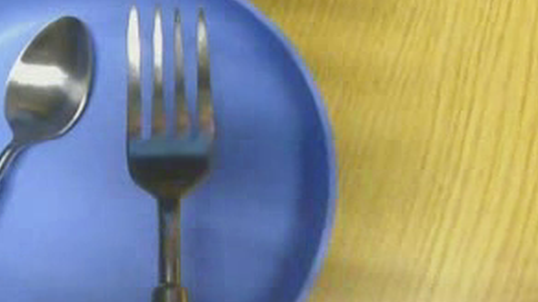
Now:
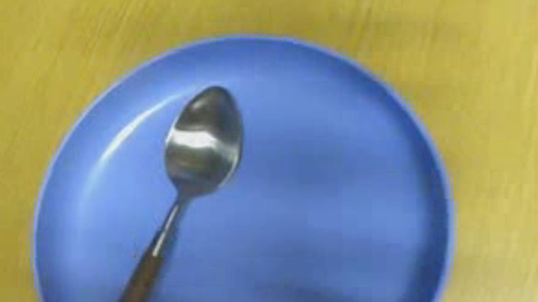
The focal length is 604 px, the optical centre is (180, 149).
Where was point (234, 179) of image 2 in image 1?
[81, 124]
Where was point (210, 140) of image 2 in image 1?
[58, 77]
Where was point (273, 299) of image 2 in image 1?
[115, 268]
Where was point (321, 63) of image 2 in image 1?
out of view
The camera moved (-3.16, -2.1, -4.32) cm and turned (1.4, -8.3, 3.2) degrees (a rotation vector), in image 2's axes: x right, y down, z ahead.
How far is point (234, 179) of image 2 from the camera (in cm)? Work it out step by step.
Match in image 1: (81, 124)
Lens distortion: small
Without the rotation = (81, 124) rotated by (-1.4, 8.3, -3.2) degrees = (169, 142)
Disparity in x = 169 − 234 = -65 px
Pixels from centre = 169 − 180 = -11 px
Depth = (focal length × move right − pixels from centre × move ahead) / disparity = (604 × (-3.16) − (-11) × (-4.32)) / (-65) = (-1908.64 − 47.52) / (-65) = -1956.16 / (-65) = 30.1 cm
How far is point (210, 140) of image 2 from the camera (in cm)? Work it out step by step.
Match in image 1: (58, 77)
Lens distortion: too large to triangulate
Estimated depth ≈ 29.7 cm
